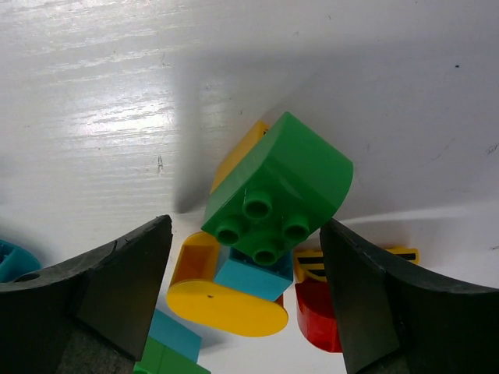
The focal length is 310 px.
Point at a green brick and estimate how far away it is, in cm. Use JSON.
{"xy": [288, 186], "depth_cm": 9.7}
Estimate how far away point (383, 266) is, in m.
0.085
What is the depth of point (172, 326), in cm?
21.7
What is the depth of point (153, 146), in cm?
13.3
